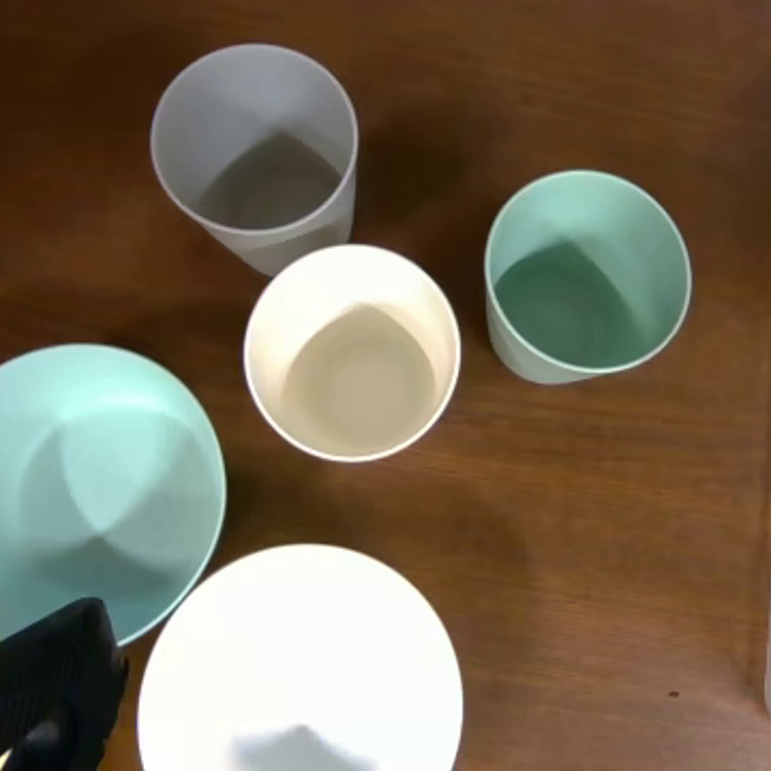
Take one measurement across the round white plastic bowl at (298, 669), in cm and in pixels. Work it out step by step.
Physical size: about 11.5 cm
Edge pixels: (153, 657), (455, 657)
Apparent size = 455 - 153 = 302 px
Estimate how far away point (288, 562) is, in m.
0.273
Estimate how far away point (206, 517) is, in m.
0.308
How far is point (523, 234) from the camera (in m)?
0.296
